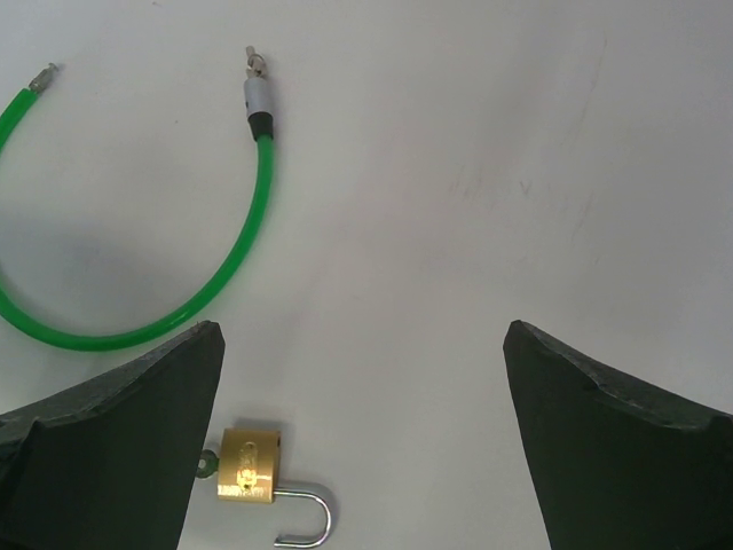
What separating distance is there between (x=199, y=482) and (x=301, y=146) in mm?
280

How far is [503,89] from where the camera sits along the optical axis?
0.433 metres

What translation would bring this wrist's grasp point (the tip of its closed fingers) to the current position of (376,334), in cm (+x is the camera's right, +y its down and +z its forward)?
(0.8, 2.8, 22.5)

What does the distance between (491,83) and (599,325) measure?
22.9cm

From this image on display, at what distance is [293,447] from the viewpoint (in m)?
0.354

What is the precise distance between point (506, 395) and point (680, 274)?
0.538ft

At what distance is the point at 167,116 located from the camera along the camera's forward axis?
45.3 centimetres

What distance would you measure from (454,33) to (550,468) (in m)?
0.438

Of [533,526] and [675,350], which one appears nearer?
[533,526]

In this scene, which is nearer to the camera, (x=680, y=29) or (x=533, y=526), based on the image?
(x=533, y=526)

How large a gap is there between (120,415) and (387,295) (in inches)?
11.90

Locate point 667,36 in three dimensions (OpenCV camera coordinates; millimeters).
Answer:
(270, -215, 437)

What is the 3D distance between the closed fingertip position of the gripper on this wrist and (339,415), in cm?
22.6

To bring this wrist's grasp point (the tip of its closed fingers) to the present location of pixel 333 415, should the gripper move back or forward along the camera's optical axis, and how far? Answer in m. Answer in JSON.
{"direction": "forward", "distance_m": 0.209}

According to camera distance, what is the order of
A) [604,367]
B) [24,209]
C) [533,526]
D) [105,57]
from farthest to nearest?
[105,57]
[24,209]
[533,526]
[604,367]

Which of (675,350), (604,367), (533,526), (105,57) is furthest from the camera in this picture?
(105,57)

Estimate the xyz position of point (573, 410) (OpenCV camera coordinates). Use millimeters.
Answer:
(43, 28, 101)

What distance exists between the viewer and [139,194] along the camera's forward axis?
1.410 ft

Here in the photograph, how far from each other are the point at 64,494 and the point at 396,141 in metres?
0.390

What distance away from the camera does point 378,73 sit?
449mm

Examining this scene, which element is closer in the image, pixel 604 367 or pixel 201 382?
pixel 604 367

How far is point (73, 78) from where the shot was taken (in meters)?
0.476

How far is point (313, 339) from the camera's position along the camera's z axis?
1.237 feet

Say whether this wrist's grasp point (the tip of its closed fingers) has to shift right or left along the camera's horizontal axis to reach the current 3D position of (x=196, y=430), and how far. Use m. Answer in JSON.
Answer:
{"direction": "left", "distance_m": 0.043}

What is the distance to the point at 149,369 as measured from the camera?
10.2 centimetres

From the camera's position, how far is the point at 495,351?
0.363 metres

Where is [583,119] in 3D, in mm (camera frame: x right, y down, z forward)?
(185, -132, 418)
